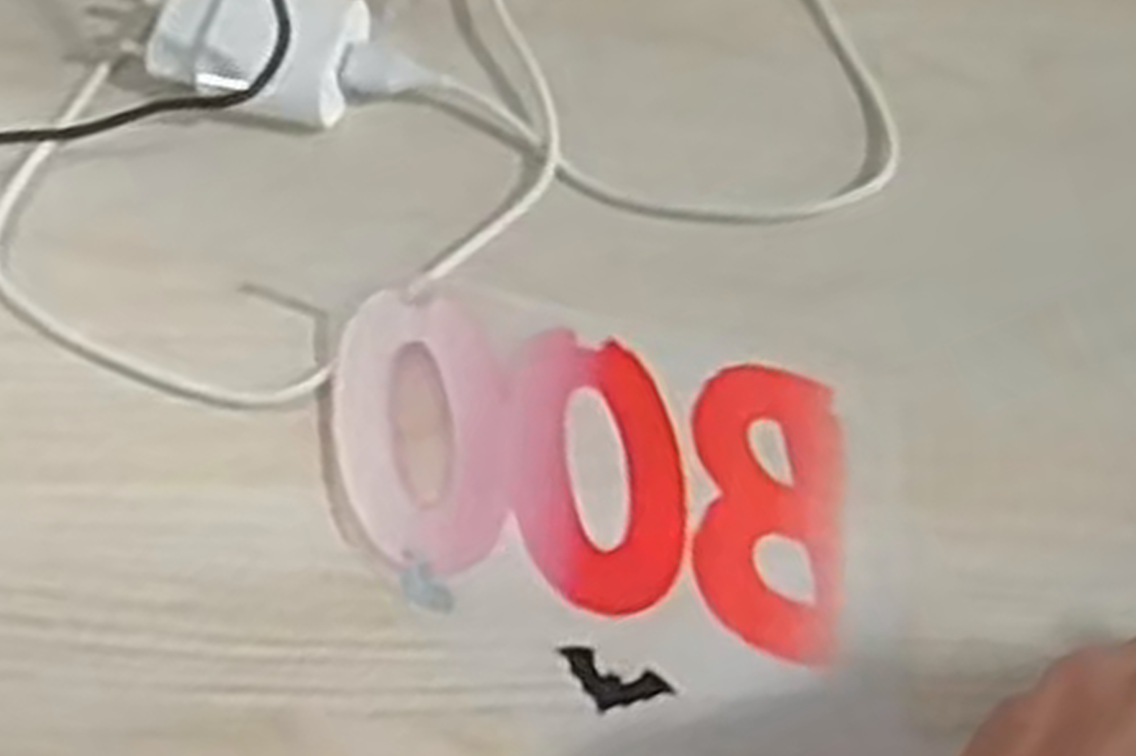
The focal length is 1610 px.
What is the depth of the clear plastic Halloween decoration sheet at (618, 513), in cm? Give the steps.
Endpoints: (324, 420), (848, 557)
Real span ≈ 14.7 cm
Apparent span = sqrt((848 - 324)^2 + (557 - 420)^2) = 542 px
Depth = focal length * real span / apparent span = 1610 * 14.7 / 542 = 43.7 cm
